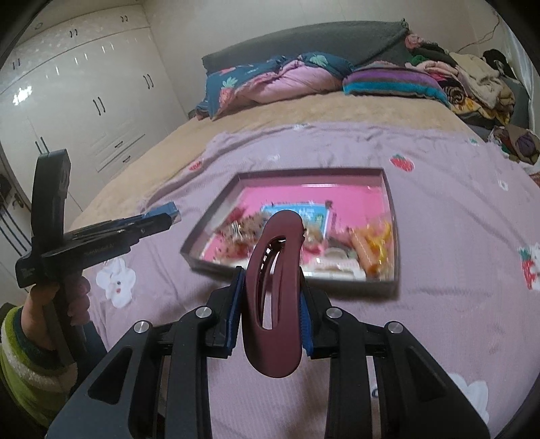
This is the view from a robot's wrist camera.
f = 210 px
> Let me check the distance from point [211, 362] to the tray located at [368, 200].
It's about 0.342 m.
> quick q: the tray located at [368, 200] farther from cam than point [233, 308]?
Yes.
> Which of these is closer to the viewer: point [178, 131] or point [213, 395]?
point [213, 395]
> How far apart, point to point, are point [147, 375] and point [178, 131]?
Roughly 1.703 m in a straight line.
> Which of these is closer to the viewer: point [362, 253] or point [147, 375]?
I'd say point [147, 375].
> Which has the larger distance to the camera, point [211, 362] or point [180, 73]?
Point [180, 73] is farther.
